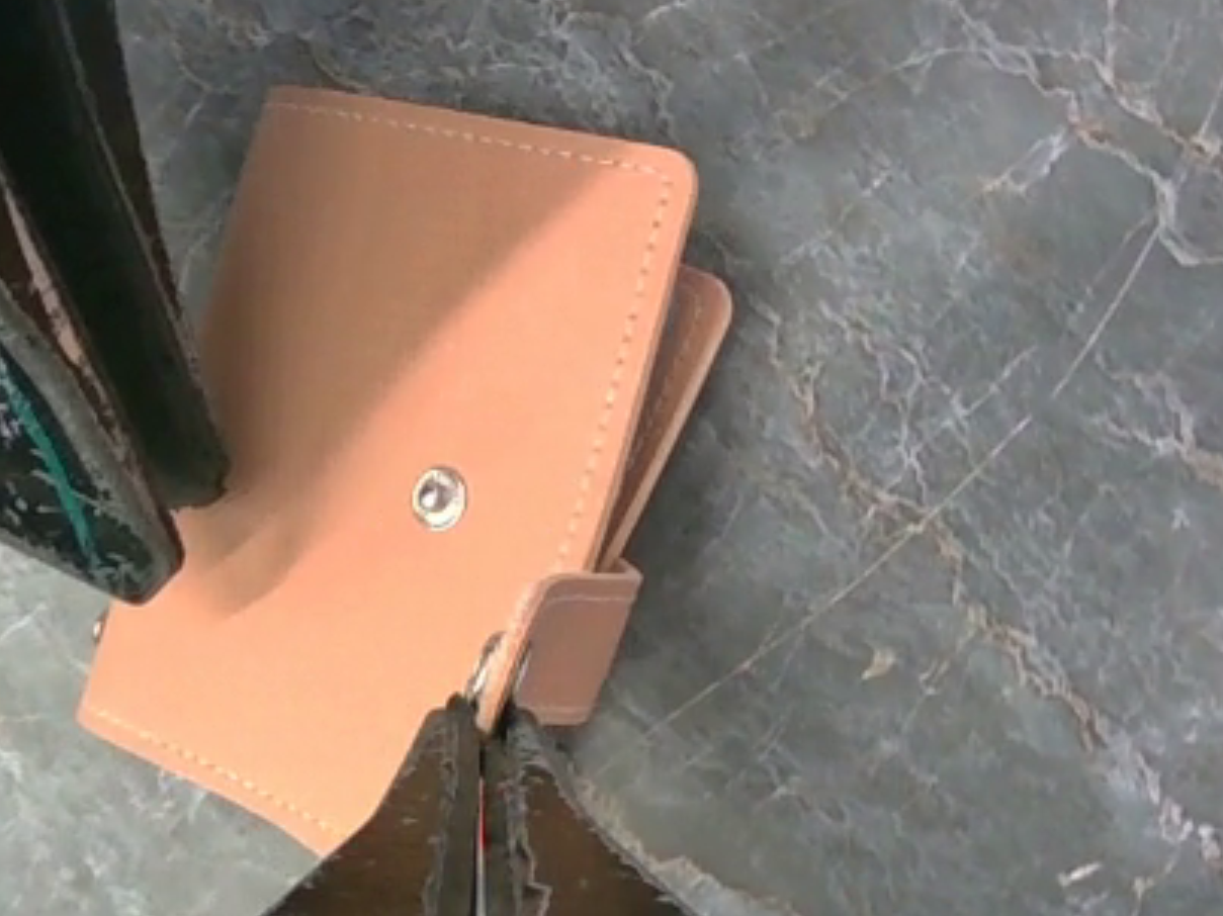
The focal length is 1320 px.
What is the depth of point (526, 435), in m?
0.175
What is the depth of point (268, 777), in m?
0.192
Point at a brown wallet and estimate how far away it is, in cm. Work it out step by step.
Location: (462, 326)
Opposite edges: (304, 840), (522, 127)
Size in the image = √((522 - 304)² + (840 - 127)²) = 746 px
Actual size ≈ 10.4 cm
Depth = focal length · actual size / size in the image = 1320 · 10.4 / 746 = 18.4 cm
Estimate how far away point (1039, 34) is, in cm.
17.7
